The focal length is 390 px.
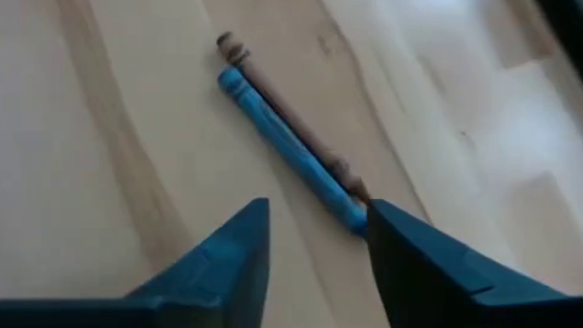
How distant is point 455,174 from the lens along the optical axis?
0.175m

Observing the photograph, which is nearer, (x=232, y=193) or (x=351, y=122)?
(x=232, y=193)

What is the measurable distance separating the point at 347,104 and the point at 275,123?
0.036 metres

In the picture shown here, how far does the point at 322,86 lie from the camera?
0.557ft

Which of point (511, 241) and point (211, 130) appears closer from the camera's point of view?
point (211, 130)

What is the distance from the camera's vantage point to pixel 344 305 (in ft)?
0.483

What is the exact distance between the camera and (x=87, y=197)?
0.441 feet

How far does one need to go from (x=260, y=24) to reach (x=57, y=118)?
0.288 ft

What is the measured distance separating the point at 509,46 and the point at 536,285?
17.9 cm

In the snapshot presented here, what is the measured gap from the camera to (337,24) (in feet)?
0.591

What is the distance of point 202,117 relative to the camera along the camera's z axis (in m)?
0.152

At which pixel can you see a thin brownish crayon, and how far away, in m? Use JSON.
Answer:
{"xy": [295, 119], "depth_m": 0.159}

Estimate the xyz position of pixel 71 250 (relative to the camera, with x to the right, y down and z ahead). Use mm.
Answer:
(-72, 28, 129)

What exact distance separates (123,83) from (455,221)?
0.146 meters

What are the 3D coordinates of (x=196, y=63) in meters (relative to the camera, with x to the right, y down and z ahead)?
(-0.038, -0.041, 0.158)

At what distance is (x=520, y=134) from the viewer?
0.191 m

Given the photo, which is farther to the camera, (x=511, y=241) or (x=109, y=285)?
(x=511, y=241)

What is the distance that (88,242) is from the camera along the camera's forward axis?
0.429 feet
